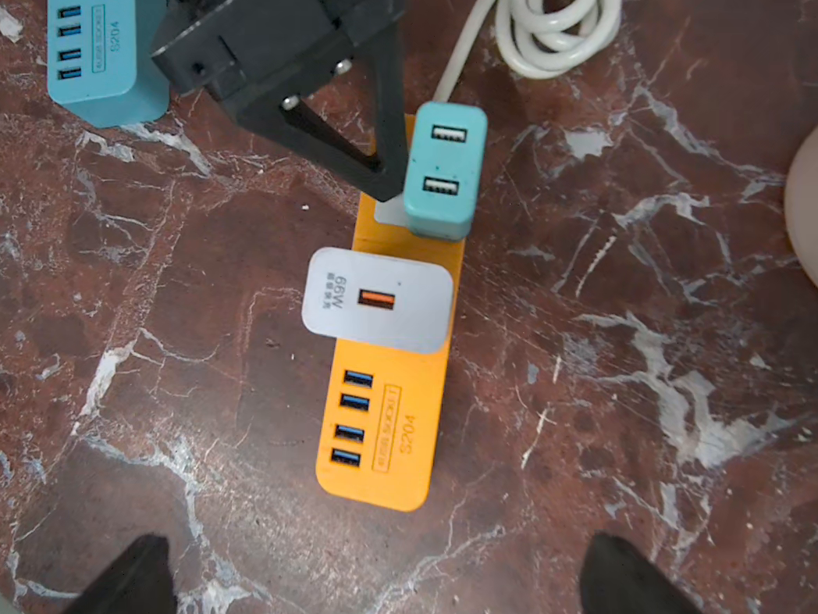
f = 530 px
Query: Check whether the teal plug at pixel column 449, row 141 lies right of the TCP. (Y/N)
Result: Y
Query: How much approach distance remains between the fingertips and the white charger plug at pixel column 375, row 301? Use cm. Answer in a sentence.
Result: The forward offset of the white charger plug at pixel column 375, row 301 from the gripper's fingertips along the gripper's axis is 9.5 cm.
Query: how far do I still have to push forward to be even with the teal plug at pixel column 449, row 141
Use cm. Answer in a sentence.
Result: Along the tool axis, the teal plug at pixel column 449, row 141 sits beyond the tool tip by 12.3 cm.
